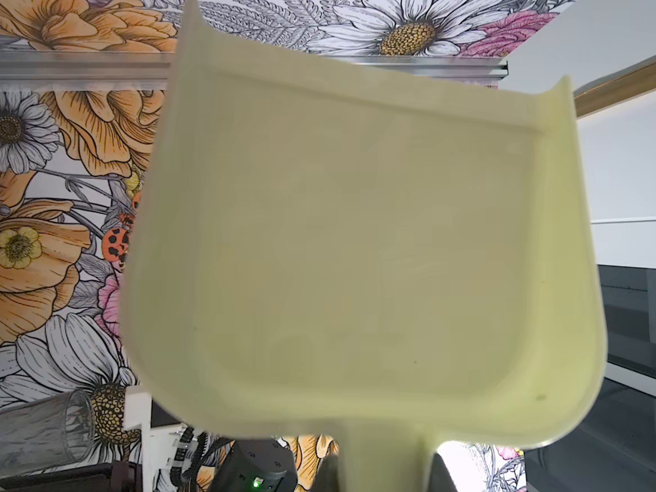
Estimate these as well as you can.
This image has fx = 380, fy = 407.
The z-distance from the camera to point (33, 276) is 666 mm.
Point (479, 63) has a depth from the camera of 760 mm.
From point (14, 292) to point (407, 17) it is 726 mm.
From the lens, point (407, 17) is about 597 mm away.
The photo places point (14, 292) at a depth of 662 mm.
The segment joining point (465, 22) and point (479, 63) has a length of 166 mm.
